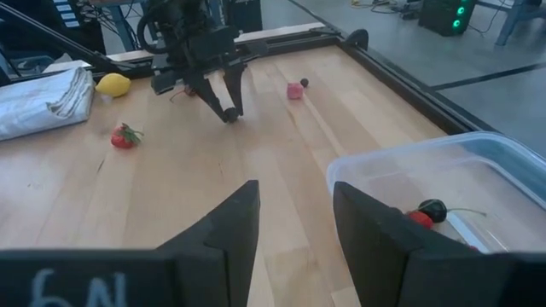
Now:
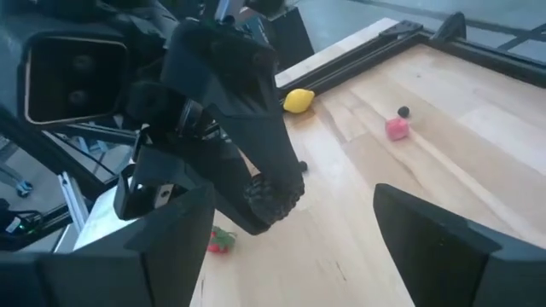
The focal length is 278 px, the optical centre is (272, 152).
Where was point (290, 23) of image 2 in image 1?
[249, 12]
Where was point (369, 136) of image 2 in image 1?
[274, 94]
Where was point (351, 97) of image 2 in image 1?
[272, 67]
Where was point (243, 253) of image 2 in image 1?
[145, 150]
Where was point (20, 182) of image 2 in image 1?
out of view
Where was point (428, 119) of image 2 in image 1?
[319, 91]
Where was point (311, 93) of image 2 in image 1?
hidden
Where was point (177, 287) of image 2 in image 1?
on the gripper
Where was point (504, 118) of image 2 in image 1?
[364, 100]
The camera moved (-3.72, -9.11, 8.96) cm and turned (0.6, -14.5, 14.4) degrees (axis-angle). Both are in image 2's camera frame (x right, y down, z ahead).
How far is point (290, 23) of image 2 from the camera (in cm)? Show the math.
Same point in image 1: (249, 12)
Lens distortion: small
Without the rotation = (249, 12) rotated by (-0.6, 14.5, -14.4) degrees = (285, 17)
Disparity in y = 17 - 23 = -6 px, too small to triangulate
Depth ≈ 231.8 cm
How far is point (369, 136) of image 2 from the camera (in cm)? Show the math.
Same point in image 1: (274, 94)
Lens distortion: small
Without the rotation = (274, 94) rotated by (-0.6, 14.5, -14.4) degrees = (330, 88)
Disparity in y = 88 - 136 = -48 px
Pixels from centre = 88 - 152 = -64 px
Depth = (focal length · move down - pixels from centre · move ahead) / disparity = (278 · (-9.11) - (-64) · 8.96) / (-48) = (-2532.58 - (-573.44)) / (-48) = -1959.14 / (-48) = 40.8 cm
